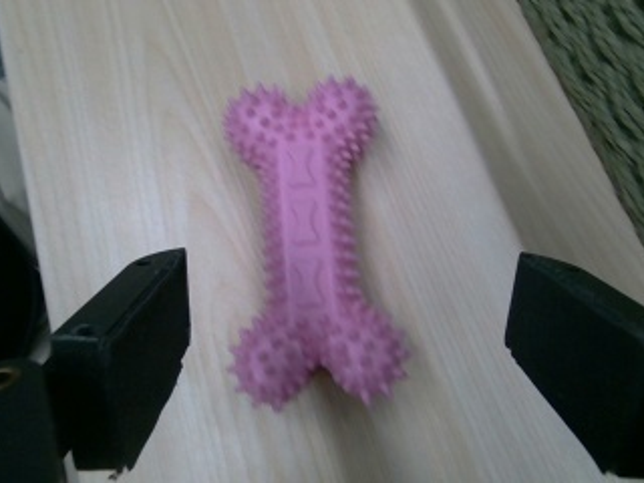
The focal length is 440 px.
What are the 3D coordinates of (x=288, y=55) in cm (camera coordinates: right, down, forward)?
(-1.5, -8.5, 19.8)

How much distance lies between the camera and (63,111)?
195mm

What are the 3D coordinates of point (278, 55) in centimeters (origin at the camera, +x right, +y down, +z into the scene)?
(-2.0, -8.5, 19.8)

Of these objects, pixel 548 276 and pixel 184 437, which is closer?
pixel 548 276

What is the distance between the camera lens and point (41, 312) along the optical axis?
271mm

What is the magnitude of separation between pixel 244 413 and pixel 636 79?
0.181m

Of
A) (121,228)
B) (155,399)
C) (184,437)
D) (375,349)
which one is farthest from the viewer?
(121,228)

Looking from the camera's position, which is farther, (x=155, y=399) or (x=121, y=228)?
(x=121, y=228)

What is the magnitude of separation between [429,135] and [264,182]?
7.5 cm

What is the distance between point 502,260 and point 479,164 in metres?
0.041

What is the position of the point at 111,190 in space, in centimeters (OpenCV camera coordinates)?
(-9.0, -2.2, 18.4)

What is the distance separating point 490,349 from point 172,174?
0.145 m

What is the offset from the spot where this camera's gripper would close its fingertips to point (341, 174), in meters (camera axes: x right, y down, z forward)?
(0.002, -0.031, 0.046)

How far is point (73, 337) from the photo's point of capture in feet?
0.203

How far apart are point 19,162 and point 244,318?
0.724 feet

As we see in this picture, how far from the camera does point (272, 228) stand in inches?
5.94

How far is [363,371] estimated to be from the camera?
0.135m

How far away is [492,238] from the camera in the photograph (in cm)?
17.3

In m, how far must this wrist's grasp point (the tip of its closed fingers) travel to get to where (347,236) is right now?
0.039

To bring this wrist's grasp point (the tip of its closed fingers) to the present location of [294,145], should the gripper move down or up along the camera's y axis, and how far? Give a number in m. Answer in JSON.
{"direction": "up", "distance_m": 0.041}

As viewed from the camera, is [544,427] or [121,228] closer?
[544,427]

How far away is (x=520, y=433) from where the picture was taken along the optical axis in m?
0.155

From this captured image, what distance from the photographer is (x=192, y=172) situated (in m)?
0.185

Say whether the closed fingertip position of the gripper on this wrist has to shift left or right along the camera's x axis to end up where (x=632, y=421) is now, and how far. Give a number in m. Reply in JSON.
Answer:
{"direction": "right", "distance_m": 0.043}

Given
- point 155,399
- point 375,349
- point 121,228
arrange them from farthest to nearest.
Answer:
point 121,228, point 375,349, point 155,399

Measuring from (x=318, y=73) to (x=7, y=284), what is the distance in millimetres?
226

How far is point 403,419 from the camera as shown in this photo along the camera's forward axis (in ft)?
0.516
